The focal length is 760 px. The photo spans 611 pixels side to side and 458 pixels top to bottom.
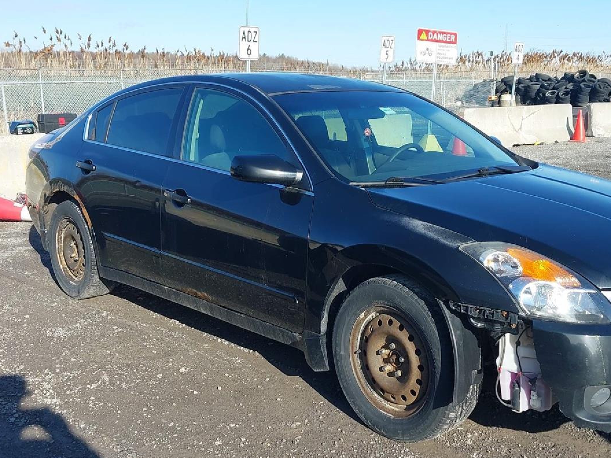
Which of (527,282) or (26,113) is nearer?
(527,282)

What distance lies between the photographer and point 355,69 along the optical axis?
1455 inches

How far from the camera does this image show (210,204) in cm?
450

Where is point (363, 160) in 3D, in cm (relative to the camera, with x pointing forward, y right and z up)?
(424, 33, 39)

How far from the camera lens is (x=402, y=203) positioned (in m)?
3.69

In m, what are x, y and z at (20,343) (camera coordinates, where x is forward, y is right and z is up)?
(5.14, -1.88, -0.76)

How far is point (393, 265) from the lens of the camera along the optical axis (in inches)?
139

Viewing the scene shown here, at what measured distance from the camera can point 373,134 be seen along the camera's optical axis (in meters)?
4.49

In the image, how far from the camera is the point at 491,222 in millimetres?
3460

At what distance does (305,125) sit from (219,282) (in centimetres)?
106

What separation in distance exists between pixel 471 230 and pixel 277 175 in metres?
1.10

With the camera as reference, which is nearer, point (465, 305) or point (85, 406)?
point (465, 305)

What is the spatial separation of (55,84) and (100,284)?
53.9 feet

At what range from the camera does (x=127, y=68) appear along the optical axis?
28635mm

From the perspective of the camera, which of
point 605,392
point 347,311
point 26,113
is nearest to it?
point 605,392

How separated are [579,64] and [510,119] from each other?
3105 cm

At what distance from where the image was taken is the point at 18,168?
949 cm

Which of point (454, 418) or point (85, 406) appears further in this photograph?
point (85, 406)

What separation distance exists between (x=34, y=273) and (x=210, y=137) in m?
2.91

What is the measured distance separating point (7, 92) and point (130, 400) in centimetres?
1891

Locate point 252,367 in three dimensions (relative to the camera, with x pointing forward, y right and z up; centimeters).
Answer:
(466, -32, -85)

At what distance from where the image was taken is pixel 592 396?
312 centimetres

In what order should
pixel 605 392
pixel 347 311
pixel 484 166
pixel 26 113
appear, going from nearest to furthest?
pixel 605 392
pixel 347 311
pixel 484 166
pixel 26 113
